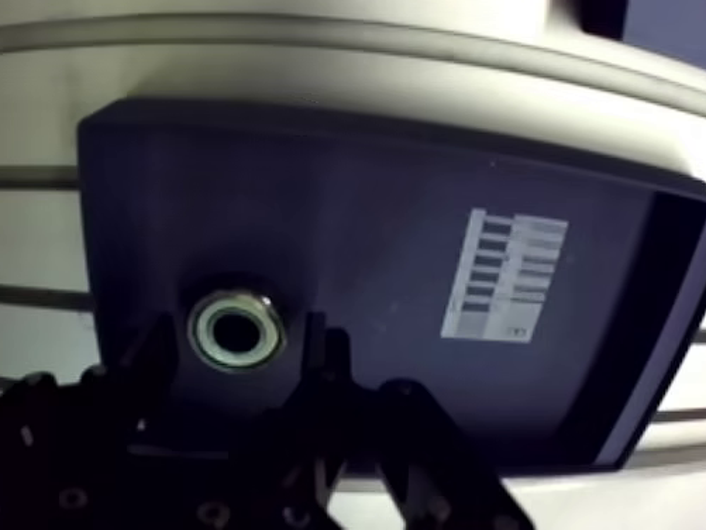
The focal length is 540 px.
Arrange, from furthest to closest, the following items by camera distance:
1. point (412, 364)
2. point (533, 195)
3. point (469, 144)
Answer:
point (412, 364) → point (533, 195) → point (469, 144)

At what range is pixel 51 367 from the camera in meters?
0.202

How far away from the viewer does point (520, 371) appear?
203 millimetres

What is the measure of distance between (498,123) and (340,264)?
0.227 ft

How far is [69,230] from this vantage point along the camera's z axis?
0.174 m

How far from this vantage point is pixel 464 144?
14.6cm

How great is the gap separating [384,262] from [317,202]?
0.099 feet

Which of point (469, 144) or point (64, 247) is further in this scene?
point (64, 247)

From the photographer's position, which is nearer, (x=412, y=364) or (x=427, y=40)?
(x=427, y=40)

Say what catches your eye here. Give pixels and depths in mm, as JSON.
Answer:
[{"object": "bearing", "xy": [236, 331], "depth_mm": 177}]

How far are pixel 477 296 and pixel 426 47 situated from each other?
0.283 feet

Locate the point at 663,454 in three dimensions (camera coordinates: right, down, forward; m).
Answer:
(0.169, 0.101, 0.245)

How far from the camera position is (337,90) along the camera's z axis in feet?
0.519

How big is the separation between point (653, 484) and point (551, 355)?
0.126 m

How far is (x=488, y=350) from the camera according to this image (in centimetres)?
19.7

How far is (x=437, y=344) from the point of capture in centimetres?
19.5

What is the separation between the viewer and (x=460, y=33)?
5.93 inches

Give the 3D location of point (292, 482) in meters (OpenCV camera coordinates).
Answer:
(-0.011, 0.039, 0.091)
